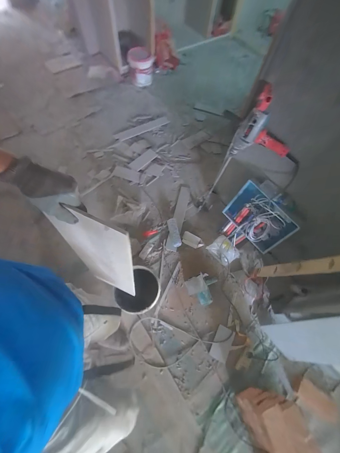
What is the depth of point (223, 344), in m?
1.20
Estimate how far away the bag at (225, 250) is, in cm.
139.6
